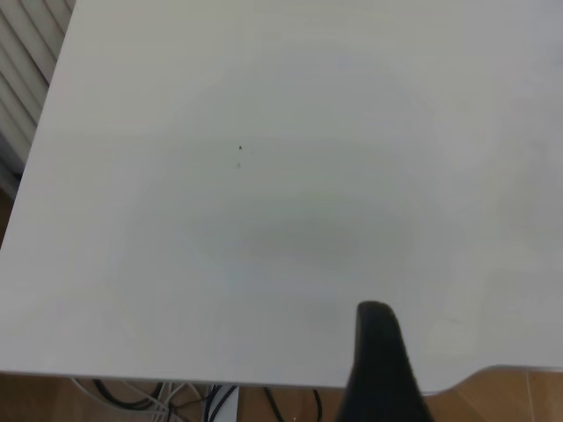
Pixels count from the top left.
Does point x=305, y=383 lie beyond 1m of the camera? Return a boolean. False
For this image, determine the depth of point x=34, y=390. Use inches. 48.9in
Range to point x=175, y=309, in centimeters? 48.2cm
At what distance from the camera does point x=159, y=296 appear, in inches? 19.2in
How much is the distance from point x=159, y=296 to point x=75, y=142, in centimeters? 19.6cm
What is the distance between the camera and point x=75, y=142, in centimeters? 56.1cm
